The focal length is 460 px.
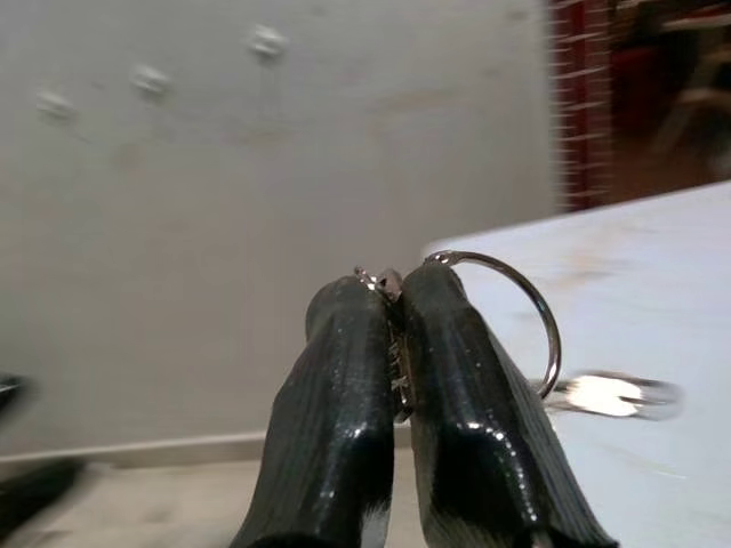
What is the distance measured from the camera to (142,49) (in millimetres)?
860

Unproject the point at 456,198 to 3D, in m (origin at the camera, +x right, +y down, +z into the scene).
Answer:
(0.177, -0.140, 0.897)

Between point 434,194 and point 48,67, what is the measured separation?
2.605ft

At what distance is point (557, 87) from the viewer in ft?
2.648

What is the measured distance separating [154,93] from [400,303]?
0.965m

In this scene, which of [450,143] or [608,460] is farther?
[450,143]

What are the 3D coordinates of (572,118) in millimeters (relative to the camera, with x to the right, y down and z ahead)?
(367, -268, 810)

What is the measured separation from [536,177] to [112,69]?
2.739 ft

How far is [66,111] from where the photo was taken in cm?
93.5

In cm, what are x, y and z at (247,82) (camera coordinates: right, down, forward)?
(-22.1, -35.1, 86.2)

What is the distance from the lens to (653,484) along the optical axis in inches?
8.01

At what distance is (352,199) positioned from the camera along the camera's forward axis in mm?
926

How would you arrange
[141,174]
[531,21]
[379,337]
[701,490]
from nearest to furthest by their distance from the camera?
[379,337] → [701,490] → [531,21] → [141,174]

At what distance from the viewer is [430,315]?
0.075 metres

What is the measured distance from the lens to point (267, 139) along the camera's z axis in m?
0.900

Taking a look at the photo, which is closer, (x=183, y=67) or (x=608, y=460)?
(x=608, y=460)

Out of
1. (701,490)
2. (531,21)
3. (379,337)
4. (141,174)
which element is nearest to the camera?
(379,337)

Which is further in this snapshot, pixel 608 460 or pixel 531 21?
pixel 531 21

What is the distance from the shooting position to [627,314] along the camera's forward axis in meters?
0.306

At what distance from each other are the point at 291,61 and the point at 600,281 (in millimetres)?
702

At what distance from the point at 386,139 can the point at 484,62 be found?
220 millimetres

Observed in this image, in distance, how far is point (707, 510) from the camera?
18.9cm

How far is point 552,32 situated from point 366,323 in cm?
88.9
